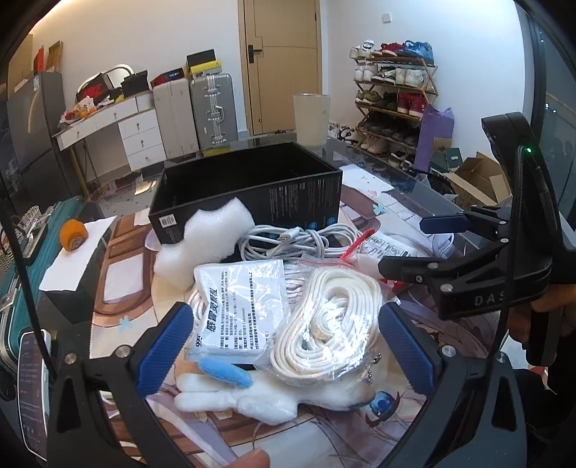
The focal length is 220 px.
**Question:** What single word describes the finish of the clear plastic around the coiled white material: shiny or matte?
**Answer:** Shiny

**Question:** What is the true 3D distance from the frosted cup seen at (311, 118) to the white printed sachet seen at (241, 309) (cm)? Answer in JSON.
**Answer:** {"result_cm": 43.3}

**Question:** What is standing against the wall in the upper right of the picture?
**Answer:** A rack of shoes

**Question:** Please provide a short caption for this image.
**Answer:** Robot gripper above a cluttered workshop table

